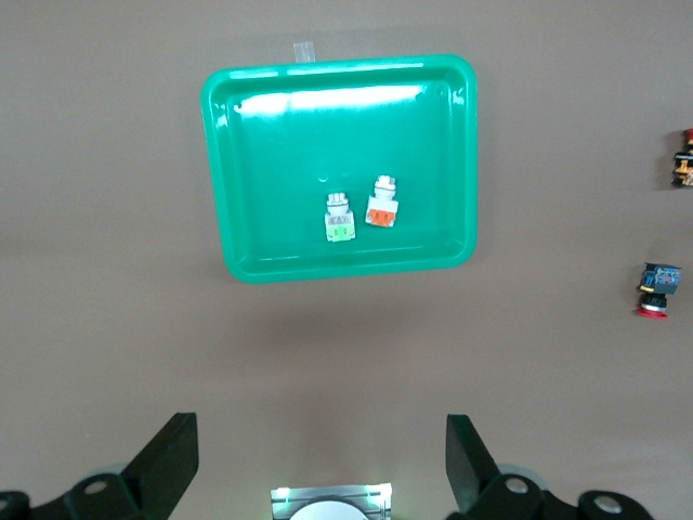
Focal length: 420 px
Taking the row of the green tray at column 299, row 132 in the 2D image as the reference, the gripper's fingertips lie below it.
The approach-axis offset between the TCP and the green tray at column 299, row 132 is 15.4 in.
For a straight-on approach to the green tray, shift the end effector 2.2 in left and 7.8 in up.
